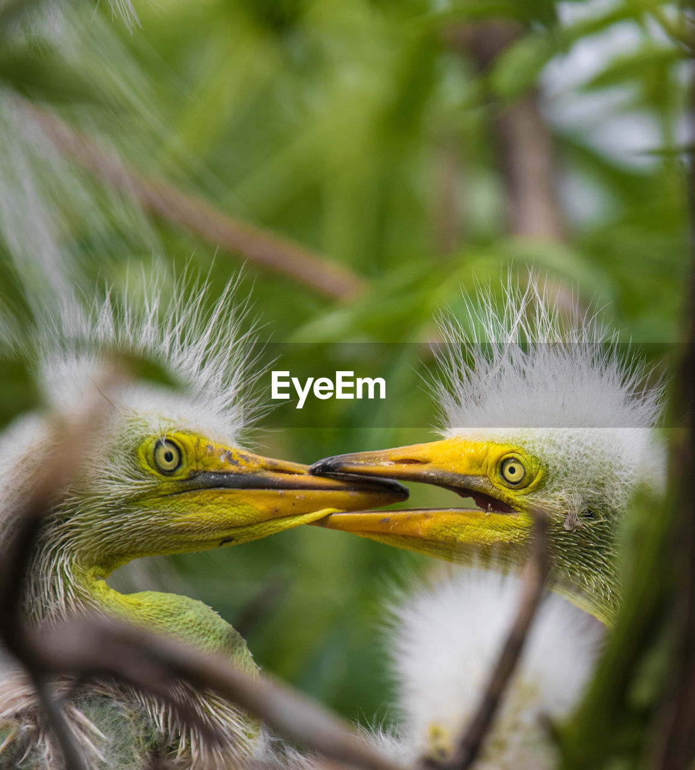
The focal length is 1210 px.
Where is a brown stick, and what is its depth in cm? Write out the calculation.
Location: (202, 214)
Edges: (24, 107), (357, 295)
Span in pixels = √((357 - 24)² + (295 - 107)²) = 382 px
Actual span ≈ 16.3 cm
Distance = focal length × actual span / span in pixels = 1210 × 16.3 / 382 = 51.6 cm
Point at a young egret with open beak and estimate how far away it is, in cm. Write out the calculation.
Location: (524, 447)
Edges: (425, 552), (617, 346)
Span in pixels = √((617 - 425)² + (552 - 346)²) = 282 px
Actual span ≈ 7.3 cm
Distance = focal length × actual span / span in pixels = 1210 × 7.3 / 282 = 31.3 cm
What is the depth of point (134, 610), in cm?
31.7
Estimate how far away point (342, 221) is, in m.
0.661
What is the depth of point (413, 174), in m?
0.714
